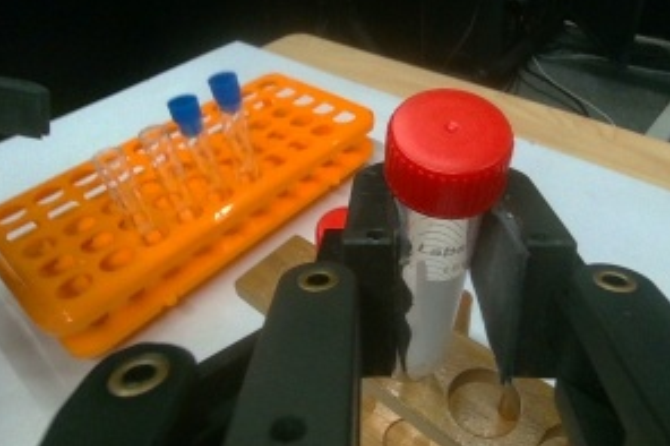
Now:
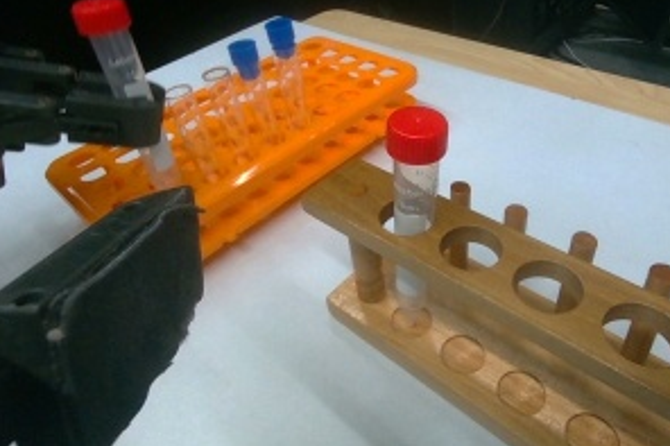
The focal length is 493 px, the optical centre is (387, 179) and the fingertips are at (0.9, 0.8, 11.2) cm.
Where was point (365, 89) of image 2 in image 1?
[320, 134]
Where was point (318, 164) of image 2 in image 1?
[268, 216]
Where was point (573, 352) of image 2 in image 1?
out of view
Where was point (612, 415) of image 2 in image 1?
out of view
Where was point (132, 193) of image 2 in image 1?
[61, 255]
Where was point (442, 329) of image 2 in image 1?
[384, 413]
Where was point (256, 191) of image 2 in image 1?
[201, 249]
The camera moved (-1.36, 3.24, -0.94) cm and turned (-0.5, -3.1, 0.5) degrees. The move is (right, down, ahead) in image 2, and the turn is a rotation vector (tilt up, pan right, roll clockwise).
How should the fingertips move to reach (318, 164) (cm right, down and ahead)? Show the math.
Match in image 1: (268, 216)
Lens distortion: small
Corrected for the turn = (268, 216) rotated by (0.5, 3.1, -0.5) degrees = (296, 212)
Parallax in y = 212 − 164 = 48 px
Pixels from centre = 212 − 179 = 33 px
Depth = (focal length × move down − pixels from centre × move ahead) ÷ parallax = (493 × 3.24 − 33 × (-0.94)) ÷ 48 = (1597.32 − (-31.02)) ÷ 48 = 1628.34 ÷ 48 = 33.9 cm
Right of the camera = (x − centre x) × depth ÷ focal length = (318 − 387) × 33.9 ÷ 493 = -4.7 cm
Down from the camera = (y − centre y) × depth ÷ focal length = (164 − 179) × 33.9 ÷ 493 = -1.0 cm
From the fingertips = (right, down, depth) − fingertips = (-4.7, -1.0, 33.9) − (0.9, 0.8, 11.2) = (-5.6, -1.8, 22.7) cm
Would the fingertips close on that exact spot? no
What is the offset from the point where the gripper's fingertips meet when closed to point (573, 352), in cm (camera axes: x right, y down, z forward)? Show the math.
Match in image 1: out of view, so can't triangulate
Depth by eye ≈ 14.6 cm
Right of the camera = (x − centre x) × depth ÷ focal length = (573 − 387) × 14.6 ÷ 493 = 5.5 cm
Down from the camera = (y − centre y) × depth ÷ focal length = (352 − 179) × 14.6 ÷ 493 = 5.1 cm
From the fingertips = (right, down, depth) − fingertips = (5.5, 5.1, 14.6) − (0.9, 0.8, 11.2) = (4.6, 4.3, 3.4) cm
Would the fingertips close on that exact spot? no
